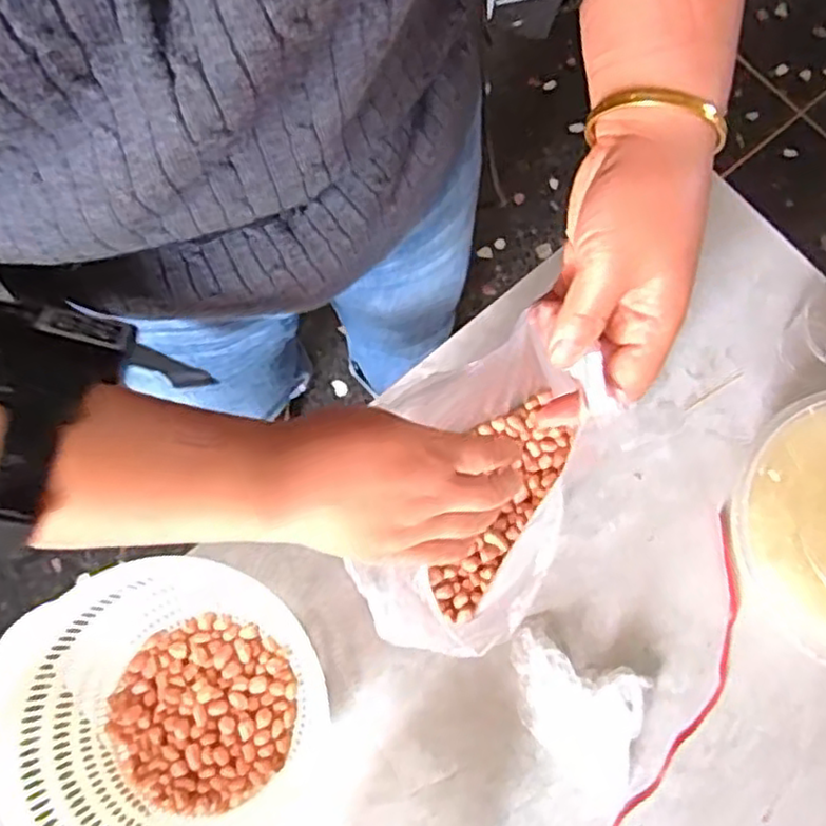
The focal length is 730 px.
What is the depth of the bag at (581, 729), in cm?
54.2
